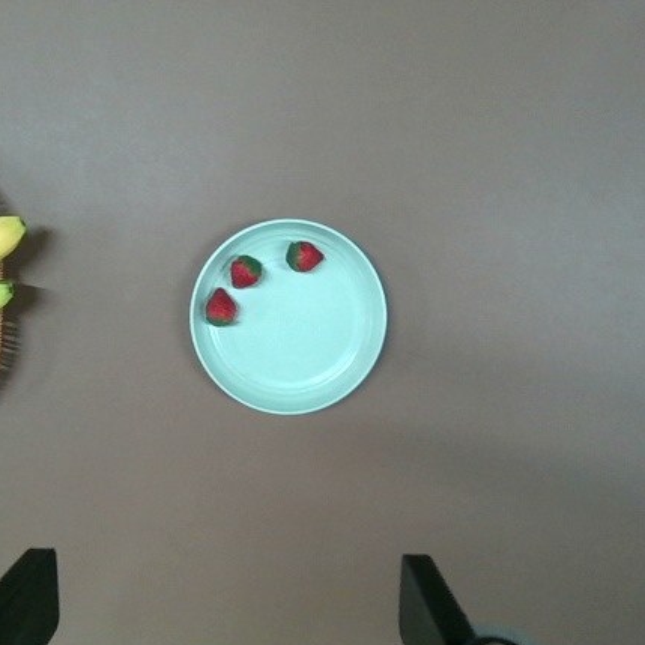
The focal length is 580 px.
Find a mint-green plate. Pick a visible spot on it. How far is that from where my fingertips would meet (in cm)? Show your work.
Where the fingertips would meet: at (229, 587), depth ~ 16.4 cm
Mint-green plate: at (299, 346), depth ~ 61.7 cm
Ahead = object depth - fingertip depth = 61.7 - 16.4 = 45.3 cm
Right of the fingertips ~ 4.6 cm
Down from the fingertips ~ -8.4 cm
Total distance = sqrt(ahead**2 + right**2 + down**2) = sqrt(45.3**2 + 4.6**2 + (-8.4)**2) = 46.3 cm
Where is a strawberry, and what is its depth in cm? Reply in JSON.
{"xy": [302, 256], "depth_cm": 57.1}
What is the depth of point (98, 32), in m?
0.563
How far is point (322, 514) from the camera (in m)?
0.660
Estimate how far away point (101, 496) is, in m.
0.663
